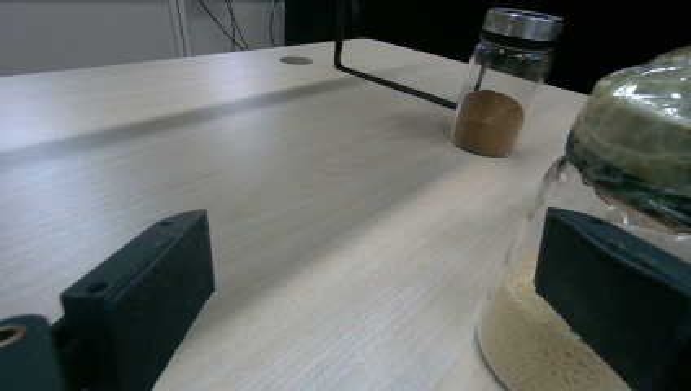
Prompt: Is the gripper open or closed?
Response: The gripper is open, with its two jaws spread well apart.

Prompt: Does the camera see the surface at 338,162 from a shorter distance than the grain jar near 636,129? Answer yes or no.
Response: No.

Prompt: Estimate the camera's range to the surface at 155,21.
Response: ~1431 mm.

Prompt: What is the depth value of the surface at 582,318?
Response: ~78 mm.

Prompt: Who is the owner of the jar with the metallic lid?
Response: The photo does not indicate who owns that jar.

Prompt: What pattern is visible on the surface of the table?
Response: A pale wood-grain pattern

